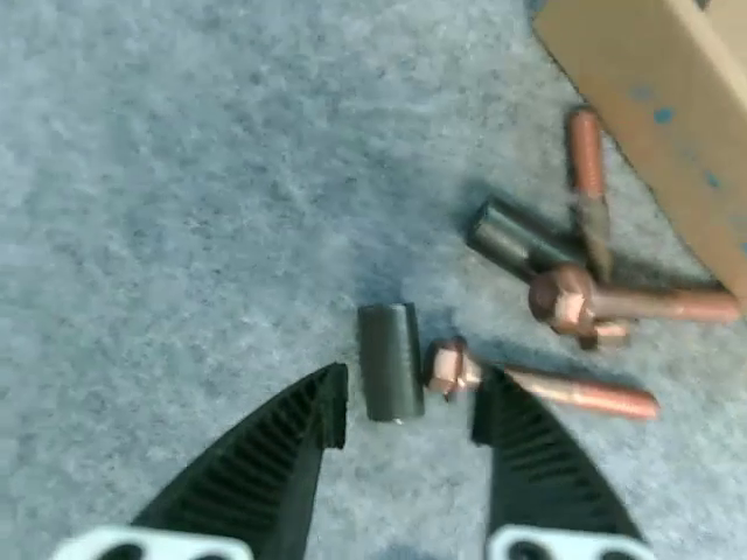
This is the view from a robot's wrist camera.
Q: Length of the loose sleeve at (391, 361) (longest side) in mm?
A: 34 mm.
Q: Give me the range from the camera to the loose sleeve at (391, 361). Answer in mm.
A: 154 mm.
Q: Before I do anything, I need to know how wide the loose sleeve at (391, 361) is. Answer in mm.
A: 18 mm.
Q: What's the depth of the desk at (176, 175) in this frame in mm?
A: 163 mm.
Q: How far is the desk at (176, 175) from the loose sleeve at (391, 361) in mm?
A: 87 mm.
